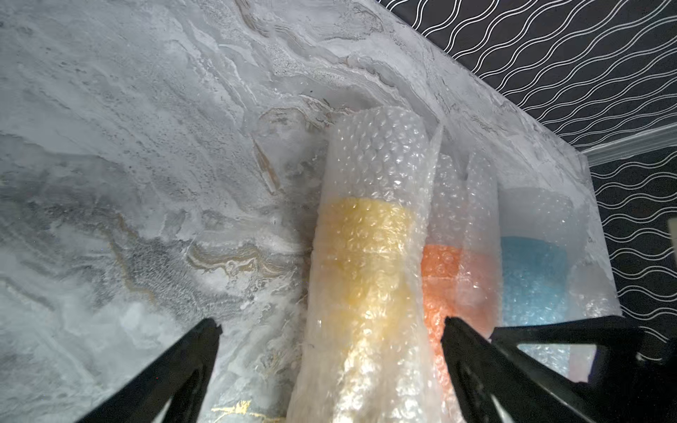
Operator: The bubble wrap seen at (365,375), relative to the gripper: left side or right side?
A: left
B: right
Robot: B
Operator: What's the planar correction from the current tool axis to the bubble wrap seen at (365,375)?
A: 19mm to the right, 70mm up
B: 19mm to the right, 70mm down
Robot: B
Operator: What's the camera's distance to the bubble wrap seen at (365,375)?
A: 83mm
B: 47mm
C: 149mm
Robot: C
